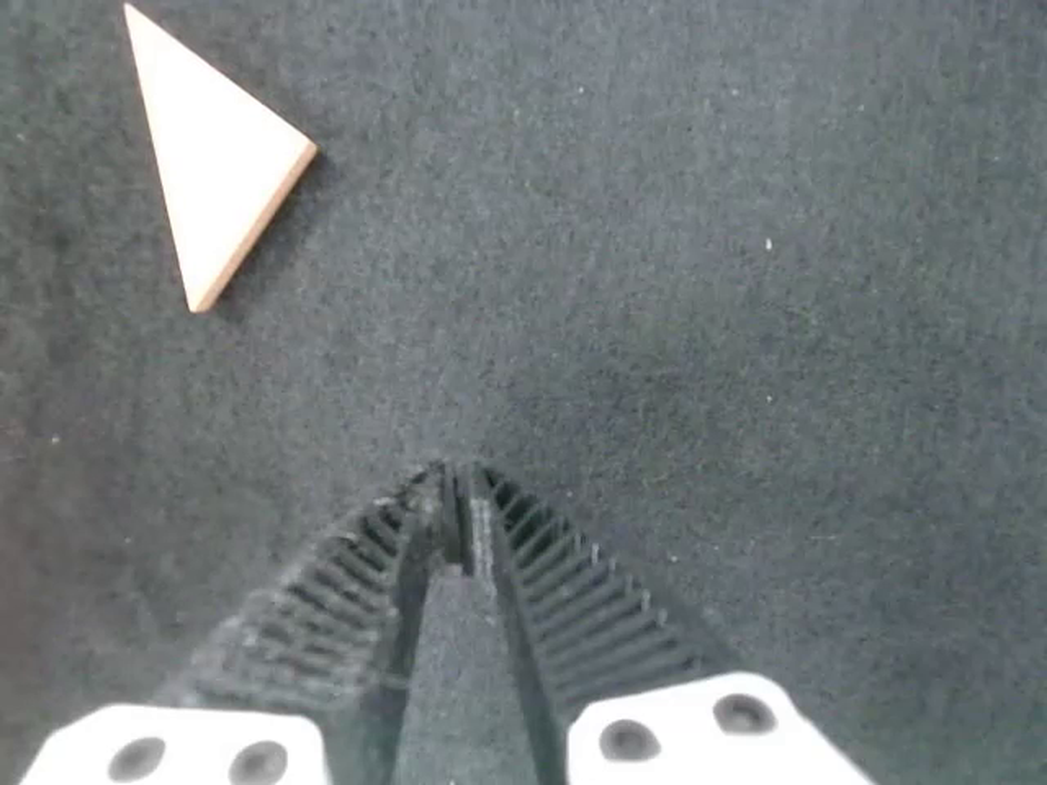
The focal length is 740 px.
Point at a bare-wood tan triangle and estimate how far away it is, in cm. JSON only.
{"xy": [210, 148], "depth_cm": 12.0}
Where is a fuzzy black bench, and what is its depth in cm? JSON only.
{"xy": [736, 246], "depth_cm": 13.2}
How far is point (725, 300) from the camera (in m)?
0.13
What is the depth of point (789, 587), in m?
0.14
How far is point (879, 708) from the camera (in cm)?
14.6
